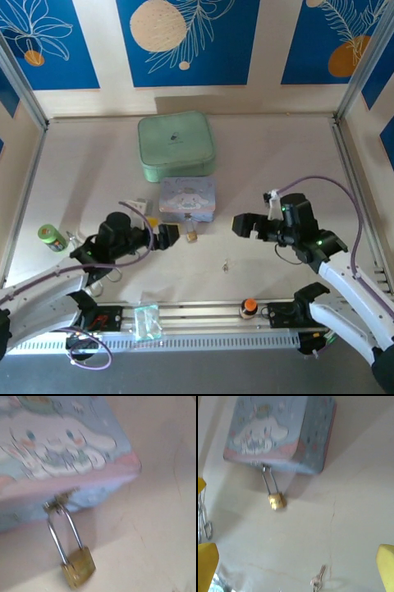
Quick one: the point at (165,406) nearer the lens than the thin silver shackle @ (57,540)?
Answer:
Nope
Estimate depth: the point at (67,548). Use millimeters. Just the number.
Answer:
230
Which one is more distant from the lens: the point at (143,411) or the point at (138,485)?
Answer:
point at (143,411)
